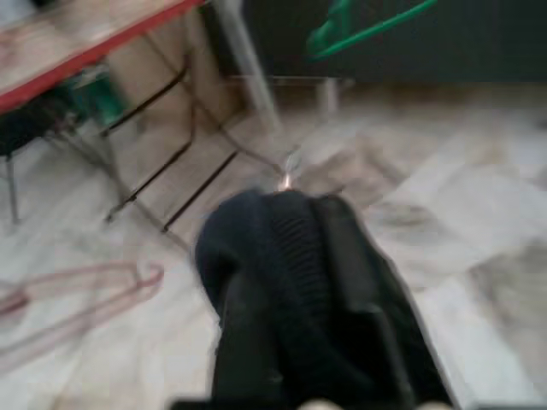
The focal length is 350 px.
**Question:** Does the camera see the spot at pixel (319, 287) from a shorter distance than the spot at pixel (407, 192)?
**Answer:** yes

**Question:** Which one's further back, the spot at pixel (281, 292) or the spot at pixel (490, 19)?
**Answer:** the spot at pixel (490, 19)

**Question:** Camera-to-spot at pixel (404, 190) range (centimeters)?
**Answer:** 103.3 cm

